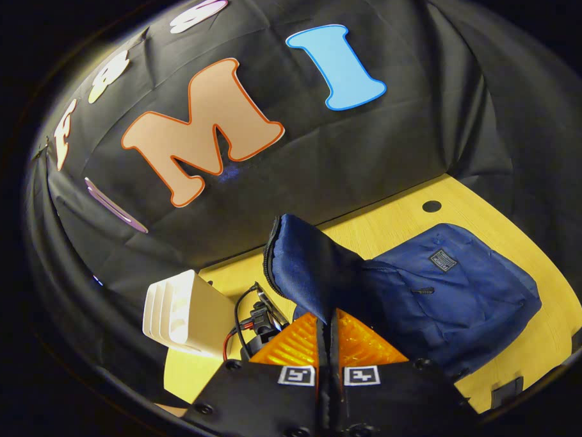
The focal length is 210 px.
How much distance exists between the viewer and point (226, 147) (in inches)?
15.76

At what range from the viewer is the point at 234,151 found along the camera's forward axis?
406mm

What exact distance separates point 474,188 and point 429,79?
0.38 meters

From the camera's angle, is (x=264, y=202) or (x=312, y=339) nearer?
(x=312, y=339)

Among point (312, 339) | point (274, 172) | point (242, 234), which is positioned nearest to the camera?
point (312, 339)

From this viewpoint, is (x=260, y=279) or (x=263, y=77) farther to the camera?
(x=260, y=279)

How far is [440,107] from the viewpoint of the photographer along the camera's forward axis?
320 millimetres

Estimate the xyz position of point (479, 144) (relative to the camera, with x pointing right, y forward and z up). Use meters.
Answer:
(0.491, 0.340, 0.237)

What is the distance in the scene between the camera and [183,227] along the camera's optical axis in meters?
0.54

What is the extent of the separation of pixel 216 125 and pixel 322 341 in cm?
43.8

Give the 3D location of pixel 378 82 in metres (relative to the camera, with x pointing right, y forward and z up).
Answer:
(0.162, 0.307, 0.325)

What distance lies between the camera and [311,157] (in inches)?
16.57

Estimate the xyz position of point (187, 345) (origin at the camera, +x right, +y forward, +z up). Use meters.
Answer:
(-0.239, 0.313, -0.296)

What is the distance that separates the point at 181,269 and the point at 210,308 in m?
0.38

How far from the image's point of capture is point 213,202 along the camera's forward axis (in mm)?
486

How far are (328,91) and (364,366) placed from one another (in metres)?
0.45

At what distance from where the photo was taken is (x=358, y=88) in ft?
1.05

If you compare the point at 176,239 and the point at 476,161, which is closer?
the point at 476,161

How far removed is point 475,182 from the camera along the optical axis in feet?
1.33

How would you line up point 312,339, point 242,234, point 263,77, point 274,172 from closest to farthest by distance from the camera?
point 312,339, point 263,77, point 274,172, point 242,234

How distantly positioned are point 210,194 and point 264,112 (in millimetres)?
247

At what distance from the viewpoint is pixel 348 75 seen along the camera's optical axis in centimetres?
30.5

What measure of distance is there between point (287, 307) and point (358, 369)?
1.272ft
